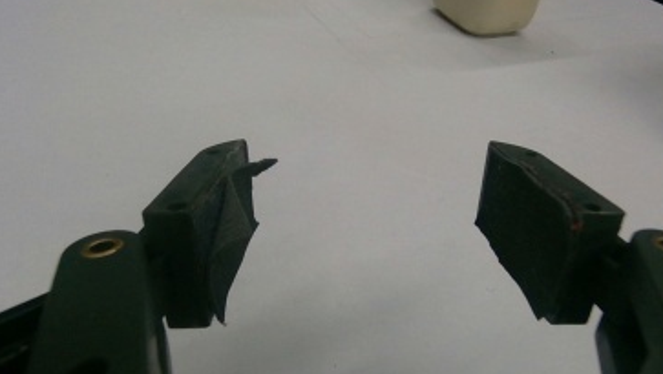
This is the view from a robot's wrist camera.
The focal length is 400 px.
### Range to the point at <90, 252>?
Approximately 2.9 in.

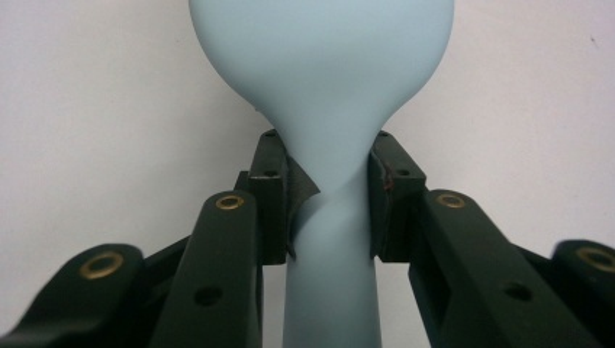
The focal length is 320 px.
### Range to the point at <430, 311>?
Approximately 2.7 in.

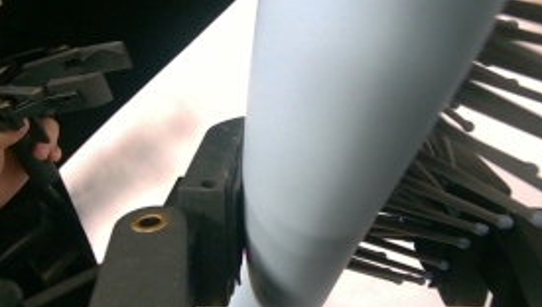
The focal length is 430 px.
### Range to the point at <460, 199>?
Approximately 2.9 in.

